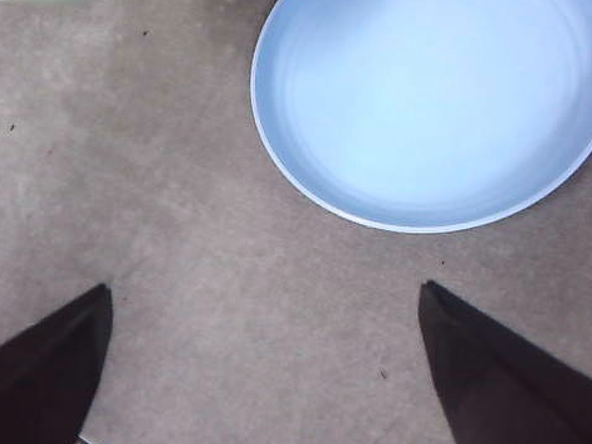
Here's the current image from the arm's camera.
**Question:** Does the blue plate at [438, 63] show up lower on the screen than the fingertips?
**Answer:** no

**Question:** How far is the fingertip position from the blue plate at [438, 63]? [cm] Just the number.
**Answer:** 25.7

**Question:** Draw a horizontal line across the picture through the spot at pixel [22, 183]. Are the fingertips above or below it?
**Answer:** below

